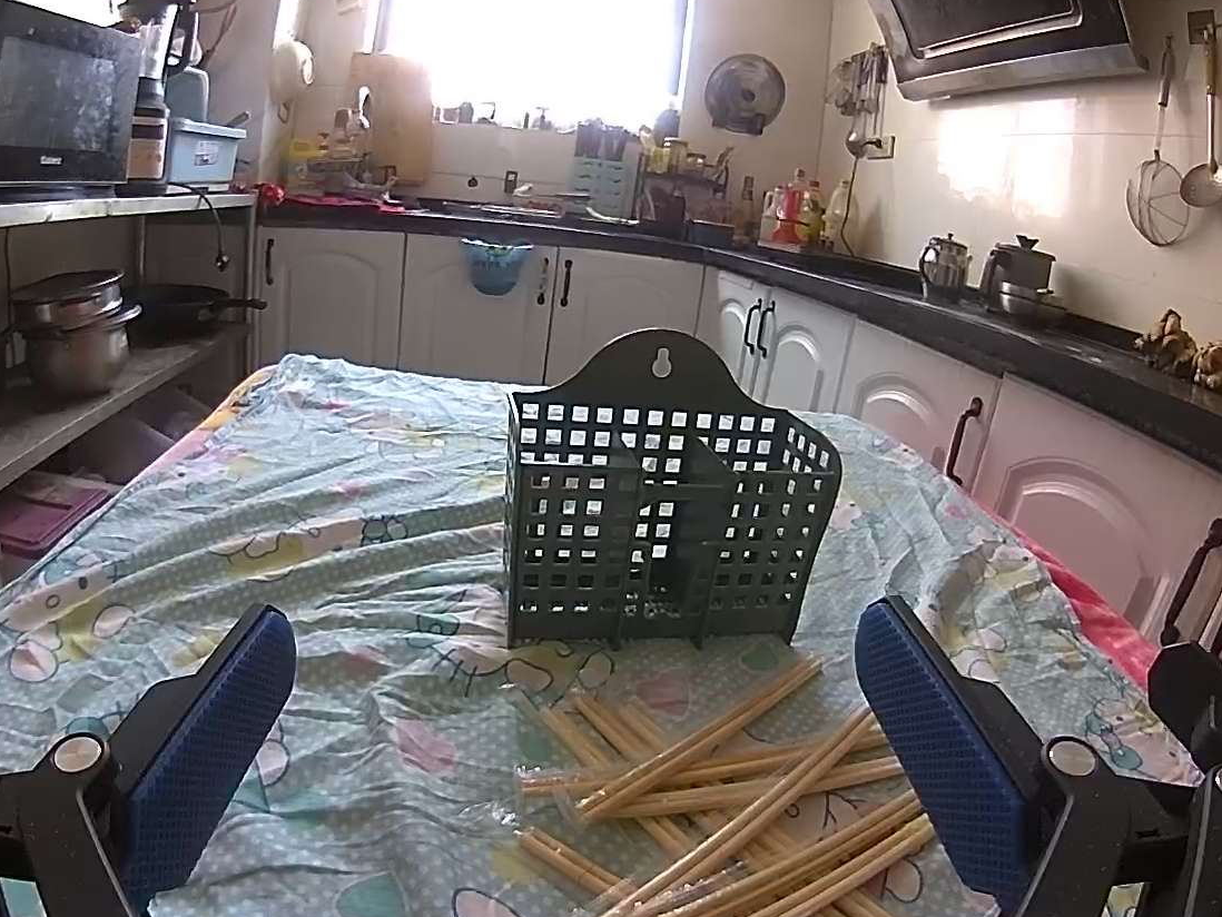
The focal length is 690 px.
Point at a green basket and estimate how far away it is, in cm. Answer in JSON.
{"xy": [667, 504], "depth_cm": 36.2}
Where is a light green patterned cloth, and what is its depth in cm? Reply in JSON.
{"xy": [364, 906], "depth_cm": 18.9}
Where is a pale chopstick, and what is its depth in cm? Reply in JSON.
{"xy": [747, 710], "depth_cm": 30.7}
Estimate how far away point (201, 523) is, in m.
0.409
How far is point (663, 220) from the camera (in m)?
2.201
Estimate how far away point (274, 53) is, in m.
1.765
